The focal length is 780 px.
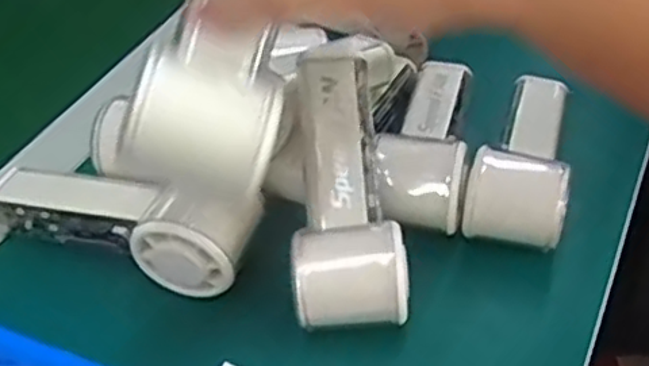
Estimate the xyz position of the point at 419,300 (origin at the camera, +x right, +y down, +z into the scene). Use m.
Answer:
(0.057, 0.070, 0.456)

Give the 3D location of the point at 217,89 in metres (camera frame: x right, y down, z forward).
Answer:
(-0.044, -0.039, 0.358)

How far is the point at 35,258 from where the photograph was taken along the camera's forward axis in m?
0.50

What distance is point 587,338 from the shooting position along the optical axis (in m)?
0.43

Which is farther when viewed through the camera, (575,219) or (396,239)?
(575,219)

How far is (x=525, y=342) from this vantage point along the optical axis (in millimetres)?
437

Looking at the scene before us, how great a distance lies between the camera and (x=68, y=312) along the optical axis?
0.49 meters

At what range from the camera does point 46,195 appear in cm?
49.1

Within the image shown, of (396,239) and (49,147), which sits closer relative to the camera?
(396,239)

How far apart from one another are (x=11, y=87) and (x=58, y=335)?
48.7 cm

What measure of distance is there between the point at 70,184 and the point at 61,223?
0.077ft

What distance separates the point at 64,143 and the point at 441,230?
236mm

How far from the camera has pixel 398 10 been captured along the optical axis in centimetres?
33.1

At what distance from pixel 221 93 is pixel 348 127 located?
0.10 m

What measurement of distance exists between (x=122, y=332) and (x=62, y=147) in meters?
0.12

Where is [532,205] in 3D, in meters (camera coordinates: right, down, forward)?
(0.122, 0.013, 0.445)

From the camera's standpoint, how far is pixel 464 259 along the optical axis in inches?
18.47

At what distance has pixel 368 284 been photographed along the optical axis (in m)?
0.41

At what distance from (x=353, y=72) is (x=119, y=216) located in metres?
0.15

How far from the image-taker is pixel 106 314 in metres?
0.48
